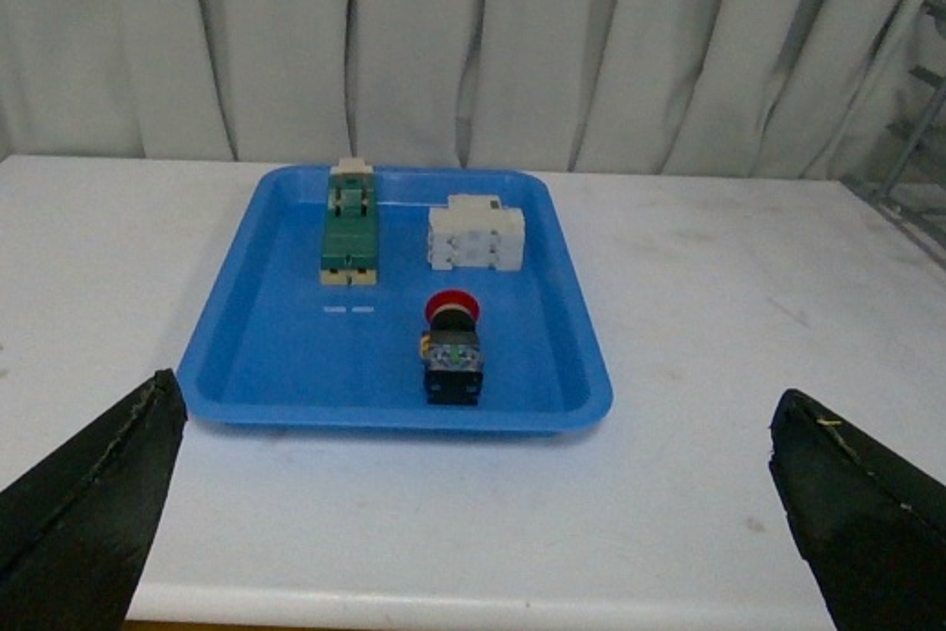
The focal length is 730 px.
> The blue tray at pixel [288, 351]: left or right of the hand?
left
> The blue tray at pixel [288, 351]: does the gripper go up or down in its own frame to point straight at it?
down
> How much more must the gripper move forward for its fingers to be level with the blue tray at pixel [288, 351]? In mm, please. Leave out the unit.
321
